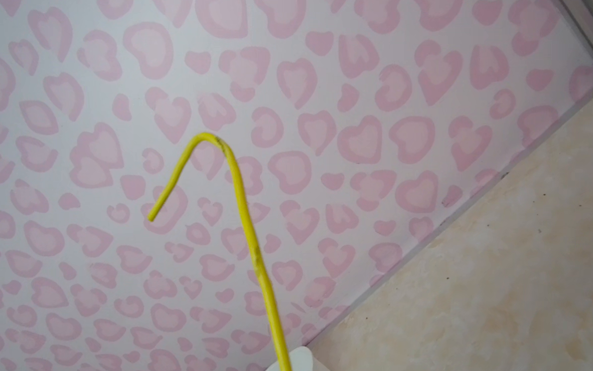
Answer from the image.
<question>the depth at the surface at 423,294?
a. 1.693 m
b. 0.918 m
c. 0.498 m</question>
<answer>c. 0.498 m</answer>
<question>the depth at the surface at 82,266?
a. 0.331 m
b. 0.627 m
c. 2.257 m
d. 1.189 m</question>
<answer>b. 0.627 m</answer>
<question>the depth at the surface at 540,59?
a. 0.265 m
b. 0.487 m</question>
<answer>b. 0.487 m</answer>
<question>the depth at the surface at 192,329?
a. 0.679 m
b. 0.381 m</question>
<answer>a. 0.679 m</answer>
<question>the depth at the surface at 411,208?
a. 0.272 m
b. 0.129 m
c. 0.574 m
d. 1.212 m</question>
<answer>c. 0.574 m</answer>
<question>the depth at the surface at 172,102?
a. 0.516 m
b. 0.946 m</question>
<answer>a. 0.516 m</answer>
